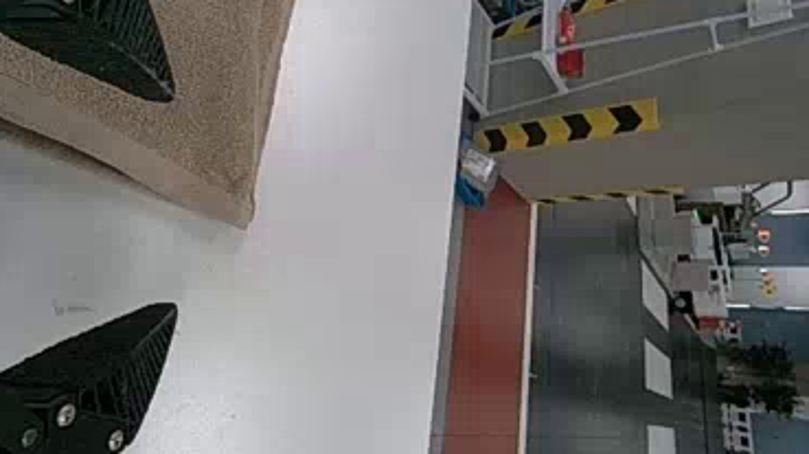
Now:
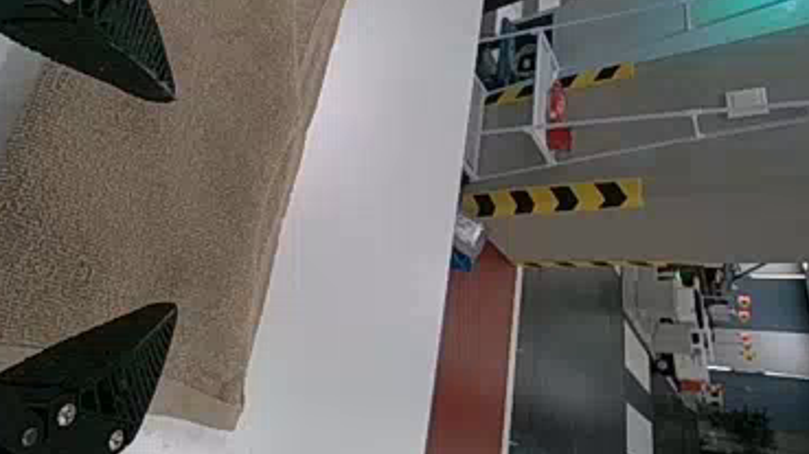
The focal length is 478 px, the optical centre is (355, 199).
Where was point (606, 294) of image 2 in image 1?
[623, 234]
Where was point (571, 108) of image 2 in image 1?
[581, 31]
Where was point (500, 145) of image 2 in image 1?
[510, 76]
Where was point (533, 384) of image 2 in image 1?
[550, 323]
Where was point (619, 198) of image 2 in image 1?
[634, 121]
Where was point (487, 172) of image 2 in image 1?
[497, 106]
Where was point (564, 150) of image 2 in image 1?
[576, 75]
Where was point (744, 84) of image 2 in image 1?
out of view
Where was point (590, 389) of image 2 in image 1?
[609, 326]
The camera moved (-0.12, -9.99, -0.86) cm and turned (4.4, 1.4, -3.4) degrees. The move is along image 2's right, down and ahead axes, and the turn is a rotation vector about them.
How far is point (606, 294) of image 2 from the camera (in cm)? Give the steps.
Same point in image 1: (623, 234)
Lens distortion: small
Corrected for the turn = (623, 234) rotated by (-4.4, -1.4, 3.4) degrees = (607, 286)
Disparity in y = 286 − 294 = -8 px, too small to triangulate
Depth by eye ≈ 513.0 cm
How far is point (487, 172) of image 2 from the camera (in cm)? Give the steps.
Same point in image 1: (497, 106)
Lens distortion: small
Corrected for the turn = (497, 106) rotated by (-4.4, -1.4, 3.4) degrees = (487, 152)
Disparity in y = 152 − 172 = -20 px
Pixels from centre = 152 − 199 = -47 px
Depth = (focal length × move down − pixels from centre × move ahead) / disparity = (478 × (-9.99) − (-47) × (-0.86)) / (-20) = (-4775.22 − 40.42) / (-20) = -4815.64 / (-20) = 240.8 cm
